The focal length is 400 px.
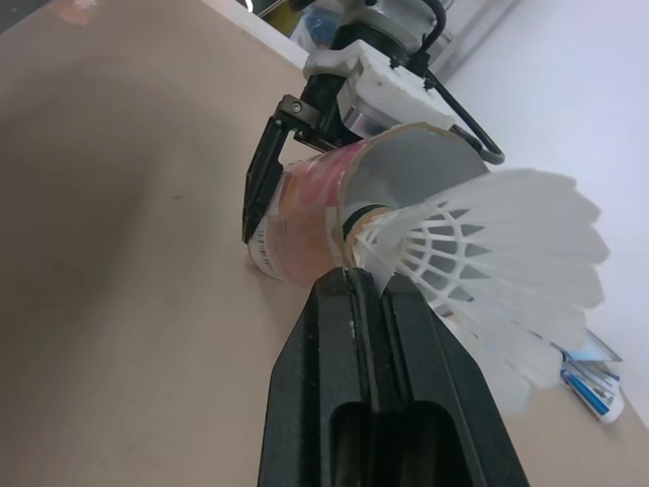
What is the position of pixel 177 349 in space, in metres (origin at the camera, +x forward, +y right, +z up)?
(0.184, -0.070, -0.050)

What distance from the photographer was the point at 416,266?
0.125 meters

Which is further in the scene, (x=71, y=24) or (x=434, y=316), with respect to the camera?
(x=71, y=24)

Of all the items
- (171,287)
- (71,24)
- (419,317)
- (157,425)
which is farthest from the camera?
(71,24)

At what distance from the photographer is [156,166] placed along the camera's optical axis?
0.854 feet

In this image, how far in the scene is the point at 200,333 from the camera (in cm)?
19.8

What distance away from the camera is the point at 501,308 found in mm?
120

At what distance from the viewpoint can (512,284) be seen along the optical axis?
121 mm

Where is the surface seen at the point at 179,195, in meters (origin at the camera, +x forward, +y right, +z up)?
(0.255, -0.095, 0.031)

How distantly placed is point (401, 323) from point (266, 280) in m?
0.189

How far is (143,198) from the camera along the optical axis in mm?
234

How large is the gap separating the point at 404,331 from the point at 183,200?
21.8 cm

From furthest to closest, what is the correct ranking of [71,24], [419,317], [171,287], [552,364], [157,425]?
[71,24]
[171,287]
[157,425]
[552,364]
[419,317]

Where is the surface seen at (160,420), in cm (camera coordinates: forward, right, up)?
(15.9, -6.8, -7.2)

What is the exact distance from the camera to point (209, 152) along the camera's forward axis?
1.010 feet

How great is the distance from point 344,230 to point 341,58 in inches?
3.93

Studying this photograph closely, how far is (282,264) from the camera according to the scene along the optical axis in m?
0.190

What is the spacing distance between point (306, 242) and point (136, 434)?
0.325 feet

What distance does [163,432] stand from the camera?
156 mm

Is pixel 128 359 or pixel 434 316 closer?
pixel 434 316

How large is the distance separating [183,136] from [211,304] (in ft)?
0.500

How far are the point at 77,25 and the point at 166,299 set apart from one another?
0.263 m

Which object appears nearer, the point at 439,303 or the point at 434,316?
the point at 434,316
